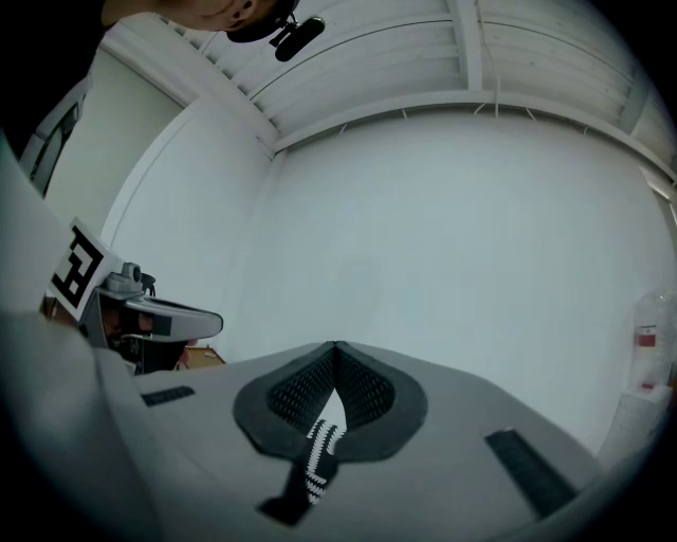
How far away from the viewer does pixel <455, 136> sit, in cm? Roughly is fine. 75 centimeters
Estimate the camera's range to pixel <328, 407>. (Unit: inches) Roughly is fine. 24 inches
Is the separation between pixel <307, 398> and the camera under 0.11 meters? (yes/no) yes
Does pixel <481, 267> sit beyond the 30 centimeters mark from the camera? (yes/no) yes
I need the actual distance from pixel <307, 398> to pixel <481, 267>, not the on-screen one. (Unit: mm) 777 millimeters
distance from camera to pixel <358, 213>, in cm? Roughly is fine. 86 centimeters
